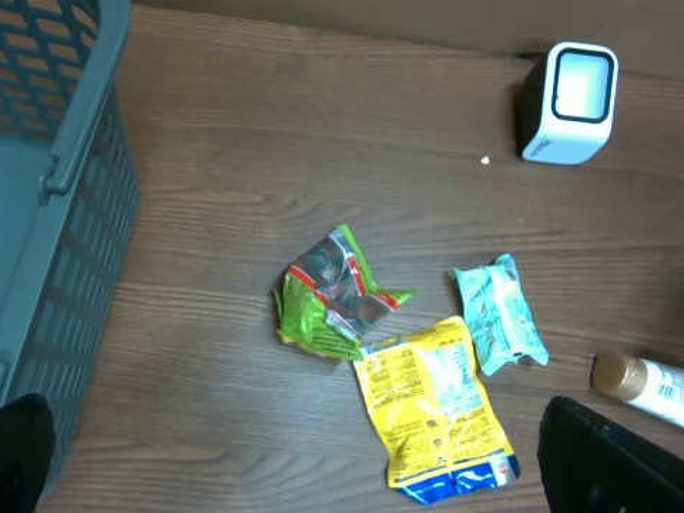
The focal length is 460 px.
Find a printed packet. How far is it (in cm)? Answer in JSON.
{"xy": [334, 304], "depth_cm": 47.3}
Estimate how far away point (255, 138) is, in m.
0.57
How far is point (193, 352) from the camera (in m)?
0.49
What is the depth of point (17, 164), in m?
0.51
